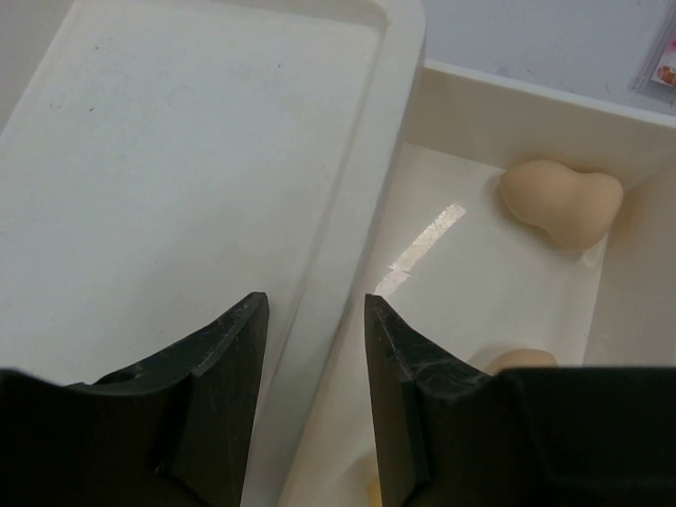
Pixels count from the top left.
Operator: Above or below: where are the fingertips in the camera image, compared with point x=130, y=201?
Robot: below
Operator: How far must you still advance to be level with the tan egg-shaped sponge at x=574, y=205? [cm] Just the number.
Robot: 6.1
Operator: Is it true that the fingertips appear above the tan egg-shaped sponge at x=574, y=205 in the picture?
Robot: nope
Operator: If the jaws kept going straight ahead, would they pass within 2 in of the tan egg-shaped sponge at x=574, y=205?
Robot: nope
